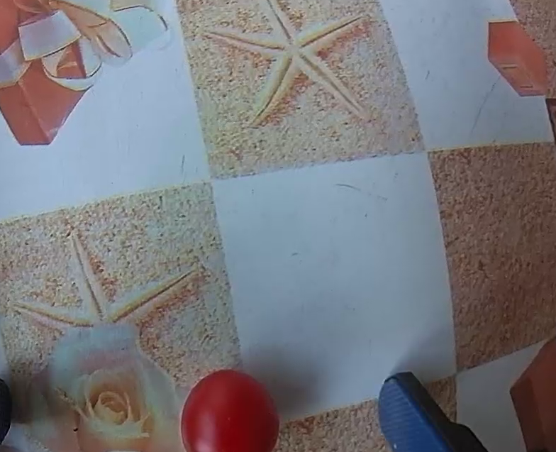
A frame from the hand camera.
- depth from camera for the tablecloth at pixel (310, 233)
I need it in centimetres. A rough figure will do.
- 11 centimetres.
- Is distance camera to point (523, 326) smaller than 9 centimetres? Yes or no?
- No.
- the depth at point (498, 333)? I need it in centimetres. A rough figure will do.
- 12 centimetres.
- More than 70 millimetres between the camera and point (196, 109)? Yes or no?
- Yes.
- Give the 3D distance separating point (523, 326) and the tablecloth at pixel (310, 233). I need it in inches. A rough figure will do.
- 3 inches.
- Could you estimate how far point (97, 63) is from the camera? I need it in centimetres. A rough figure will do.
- 10 centimetres.
